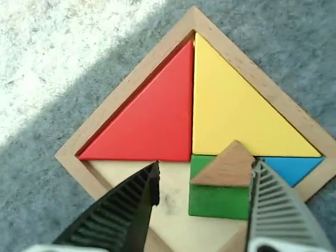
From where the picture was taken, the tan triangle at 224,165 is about 15 cm away.
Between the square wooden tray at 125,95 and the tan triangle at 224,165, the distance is 7 cm.
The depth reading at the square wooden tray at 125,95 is 16 cm.
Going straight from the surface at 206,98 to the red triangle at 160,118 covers 3 cm.
